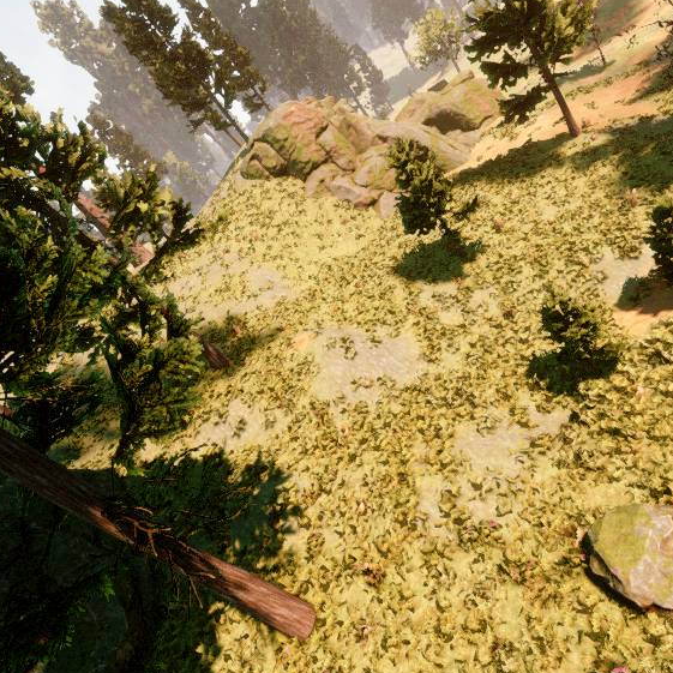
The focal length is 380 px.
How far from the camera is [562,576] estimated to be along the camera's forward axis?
7.53 m

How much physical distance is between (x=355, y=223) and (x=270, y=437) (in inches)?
732

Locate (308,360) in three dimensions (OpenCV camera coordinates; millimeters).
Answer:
(-1122, 1003, 16227)

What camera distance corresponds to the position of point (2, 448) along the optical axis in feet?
21.0

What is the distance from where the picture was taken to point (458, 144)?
31.3 meters

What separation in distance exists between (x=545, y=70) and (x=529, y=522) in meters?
22.6

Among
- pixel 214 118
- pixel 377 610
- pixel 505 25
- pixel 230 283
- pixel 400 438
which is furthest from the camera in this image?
pixel 214 118

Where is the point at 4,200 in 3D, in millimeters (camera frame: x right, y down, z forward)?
(-11089, -4547, 13401)

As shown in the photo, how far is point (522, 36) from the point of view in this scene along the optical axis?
1927cm

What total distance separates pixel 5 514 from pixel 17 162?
12615 mm

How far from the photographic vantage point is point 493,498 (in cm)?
955

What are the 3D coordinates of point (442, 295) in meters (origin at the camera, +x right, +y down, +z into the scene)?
(4.85, -1.87, 17.28)

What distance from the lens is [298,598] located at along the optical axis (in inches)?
368

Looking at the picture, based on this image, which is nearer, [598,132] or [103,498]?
[103,498]

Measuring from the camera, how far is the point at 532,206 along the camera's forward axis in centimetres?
1878

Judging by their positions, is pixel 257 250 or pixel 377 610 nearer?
pixel 377 610

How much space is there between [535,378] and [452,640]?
26.5 feet

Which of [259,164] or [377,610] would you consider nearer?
[377,610]

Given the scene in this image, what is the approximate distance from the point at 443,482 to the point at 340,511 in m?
3.05

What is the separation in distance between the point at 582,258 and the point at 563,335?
546 cm

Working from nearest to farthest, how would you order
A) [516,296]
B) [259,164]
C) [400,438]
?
[400,438] < [516,296] < [259,164]

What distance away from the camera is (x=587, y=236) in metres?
16.2

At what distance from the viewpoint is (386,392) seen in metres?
14.5
